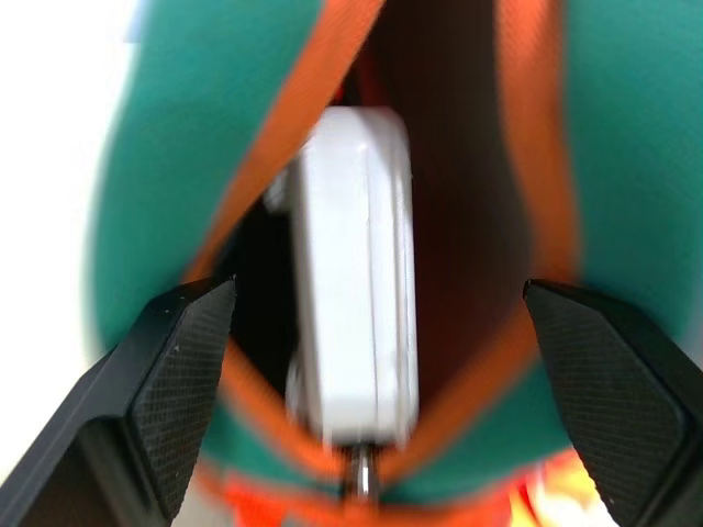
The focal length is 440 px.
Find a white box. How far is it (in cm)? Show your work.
Position in the image: (358, 276)
Edge pixels: (348, 106), (354, 491)
Span in pixels = sqrt((354 - 348)^2 + (491 - 106)^2) = 385 px
Physical span: about 9.1 cm
Distance from the camera = focal length * physical span / span in pixels = 440 * 9.1 / 385 = 10.4 cm
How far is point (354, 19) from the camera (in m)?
0.071
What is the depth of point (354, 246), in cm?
9.3
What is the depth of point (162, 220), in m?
0.083
